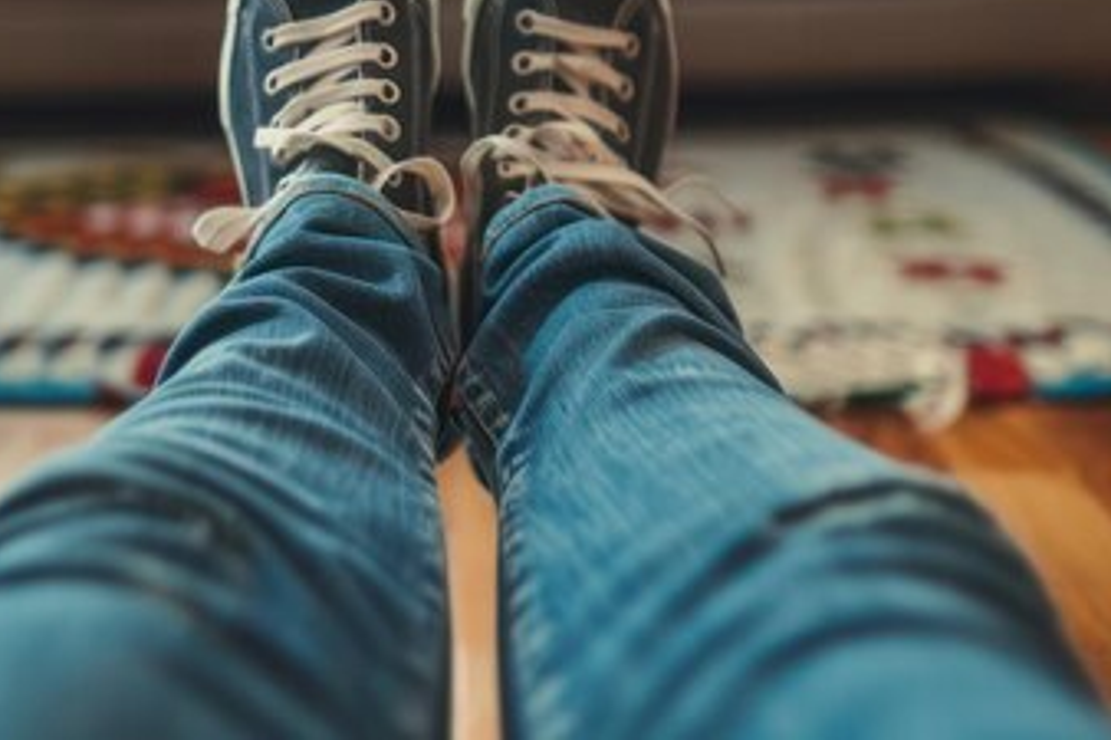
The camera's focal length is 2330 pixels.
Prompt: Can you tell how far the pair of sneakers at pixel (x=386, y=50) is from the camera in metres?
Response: 1.079

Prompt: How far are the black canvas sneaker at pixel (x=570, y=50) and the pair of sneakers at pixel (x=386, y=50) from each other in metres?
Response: 0.098

